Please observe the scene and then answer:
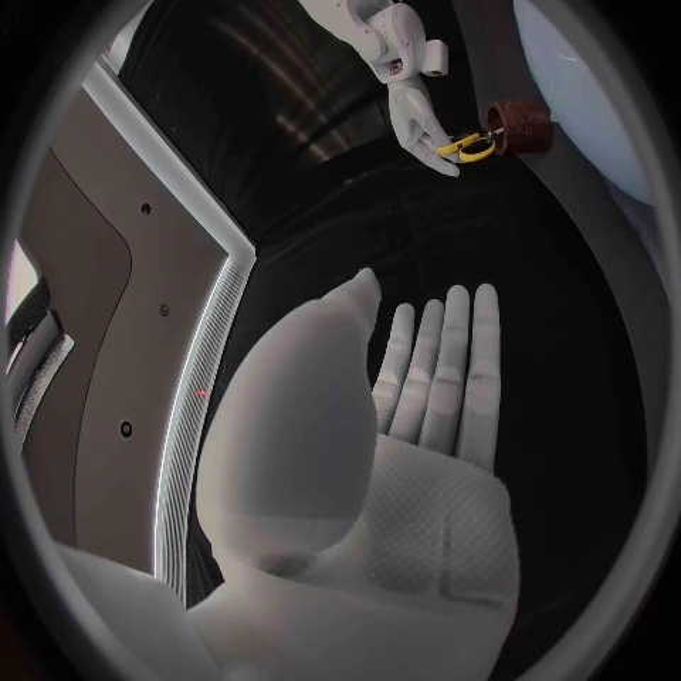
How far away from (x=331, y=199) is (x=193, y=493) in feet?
5.15

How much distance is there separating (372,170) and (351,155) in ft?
0.44

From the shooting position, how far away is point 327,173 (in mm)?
927

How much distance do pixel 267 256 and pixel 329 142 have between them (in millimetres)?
708

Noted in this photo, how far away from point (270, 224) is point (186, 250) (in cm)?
58.1

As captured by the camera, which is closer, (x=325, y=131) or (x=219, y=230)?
(x=325, y=131)

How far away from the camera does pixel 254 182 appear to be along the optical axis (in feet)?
3.18

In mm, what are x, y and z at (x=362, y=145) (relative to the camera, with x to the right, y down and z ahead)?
(104, -818, 797)

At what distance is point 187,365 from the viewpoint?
36.06 inches

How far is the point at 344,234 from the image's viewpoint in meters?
0.82

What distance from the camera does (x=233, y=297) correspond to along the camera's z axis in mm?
1154

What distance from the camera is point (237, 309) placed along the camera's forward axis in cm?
116.8

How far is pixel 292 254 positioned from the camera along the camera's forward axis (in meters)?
1.01

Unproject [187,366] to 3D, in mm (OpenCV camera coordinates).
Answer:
(-907, 115, 915)

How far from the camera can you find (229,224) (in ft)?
3.73

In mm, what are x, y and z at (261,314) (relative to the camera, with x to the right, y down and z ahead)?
(-425, -119, 959)

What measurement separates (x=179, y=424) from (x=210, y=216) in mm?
1082

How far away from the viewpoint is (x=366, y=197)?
2.763 feet

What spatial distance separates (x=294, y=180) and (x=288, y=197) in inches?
4.20

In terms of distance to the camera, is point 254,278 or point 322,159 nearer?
point 322,159

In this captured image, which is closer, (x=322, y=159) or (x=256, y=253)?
(x=322, y=159)
